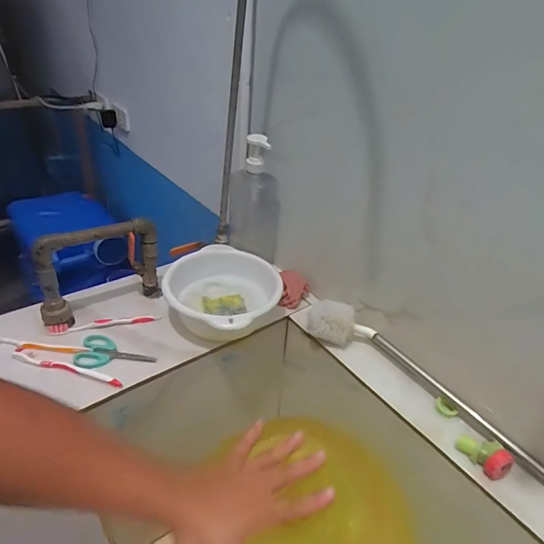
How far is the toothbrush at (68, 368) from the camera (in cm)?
63.2
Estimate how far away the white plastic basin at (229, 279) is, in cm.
74.2
